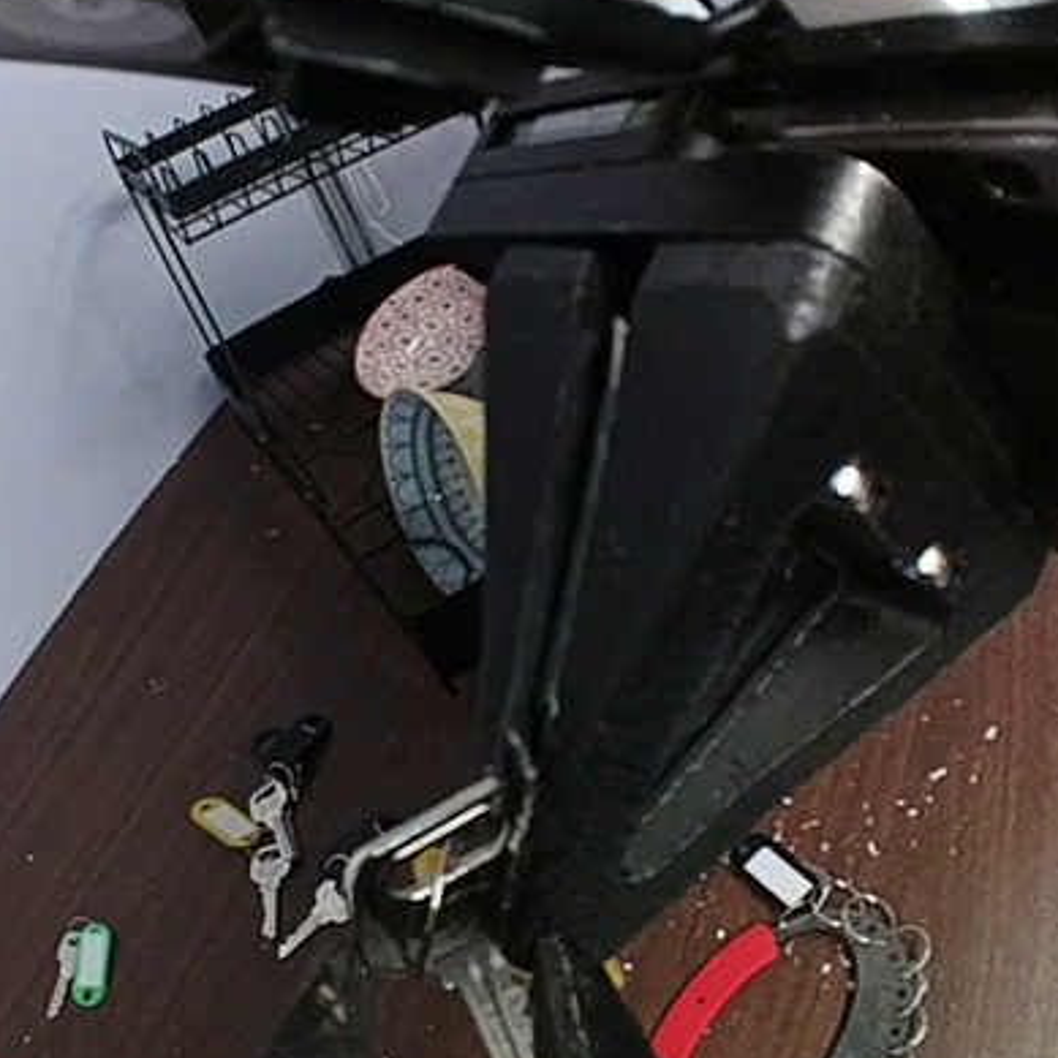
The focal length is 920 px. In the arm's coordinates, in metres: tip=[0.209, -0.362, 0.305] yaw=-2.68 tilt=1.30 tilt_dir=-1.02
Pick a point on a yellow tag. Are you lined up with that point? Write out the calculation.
Yellow tag: pixel (221, 820)
Going straight down, the gripper lands at: (459, 976)
Offset right in the image: about -0.237 m
Offset up in the image: about 0.205 m
Image right, in the arm's axes = (cos(yaw), sin(yaw)) = (cos(-2.68), sin(-2.68)) = (-0.895, -0.445)
Image up, in the arm's axes = (-sin(yaw), cos(yaw)) = (0.445, -0.895)
Move = offset right * image right + offset up * image up = -0.237 * (-0.895, -0.445) + 0.205 * (0.445, -0.895) = (0.303, -0.078) m
New position = tip + move = (0.209, -0.362) + (0.303, -0.078) = (0.512, -0.440) m
Distance to move = sqrt(0.303^2 + (-0.078)^2) = 0.313 m
Lined up (within 0.02 m)? 0.313 >= 0.02, so no
